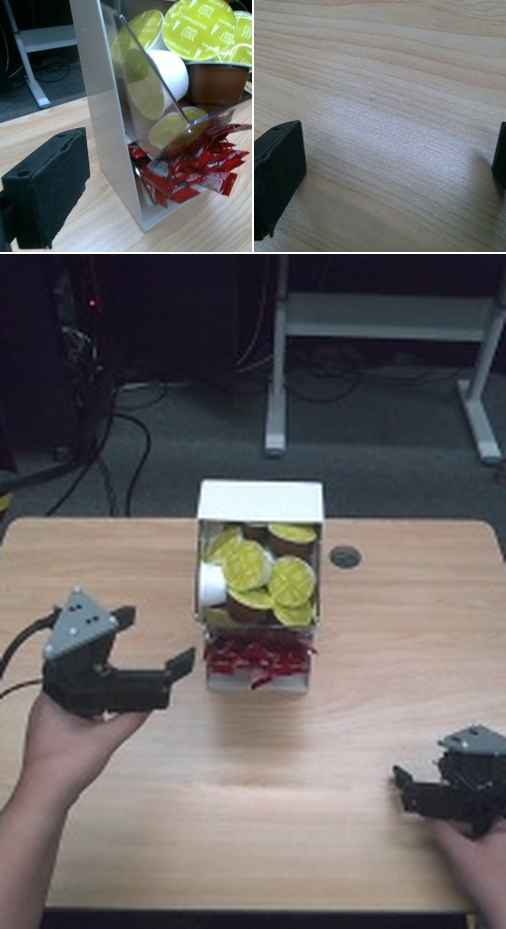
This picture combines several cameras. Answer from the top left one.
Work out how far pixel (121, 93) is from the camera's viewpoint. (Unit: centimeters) About 20.9 centimeters from the camera.
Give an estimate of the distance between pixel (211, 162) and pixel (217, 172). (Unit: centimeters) Just about 1.2 centimeters.
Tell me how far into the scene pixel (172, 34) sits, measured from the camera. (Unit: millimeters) About 163 millimeters from the camera.
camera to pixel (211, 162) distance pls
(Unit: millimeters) Depth: 238 millimeters.
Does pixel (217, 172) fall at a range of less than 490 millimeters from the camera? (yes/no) yes
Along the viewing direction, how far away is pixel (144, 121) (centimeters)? I'd say 18.6 centimeters.
